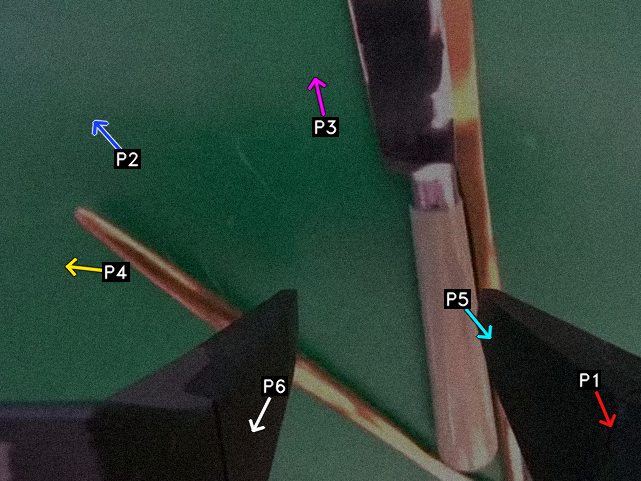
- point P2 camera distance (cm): 11
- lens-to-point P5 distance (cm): 10
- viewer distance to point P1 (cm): 6
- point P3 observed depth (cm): 10
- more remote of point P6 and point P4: point P4
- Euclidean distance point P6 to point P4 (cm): 8
